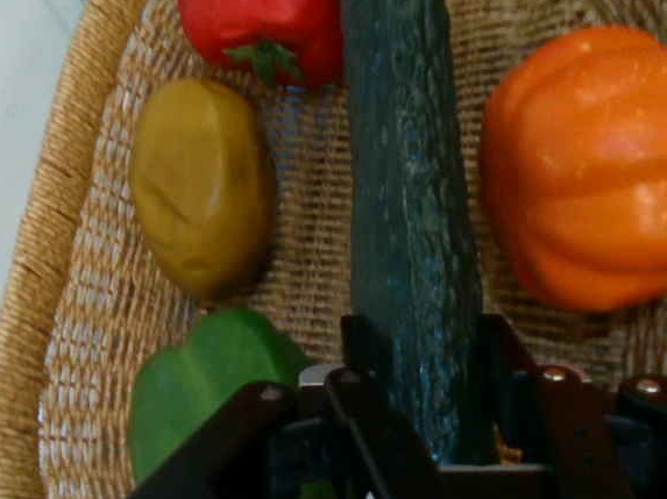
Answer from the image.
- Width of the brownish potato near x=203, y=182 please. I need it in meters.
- It measures about 0.059 m.
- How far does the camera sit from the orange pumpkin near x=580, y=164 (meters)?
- The camera is 0.183 m from the orange pumpkin near x=580, y=164.
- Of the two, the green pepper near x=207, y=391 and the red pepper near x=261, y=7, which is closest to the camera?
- The green pepper sits closer.
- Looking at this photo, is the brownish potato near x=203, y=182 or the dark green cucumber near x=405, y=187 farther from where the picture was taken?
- The brownish potato.
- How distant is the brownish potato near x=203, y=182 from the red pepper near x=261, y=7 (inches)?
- Best guess: 2.7 in.
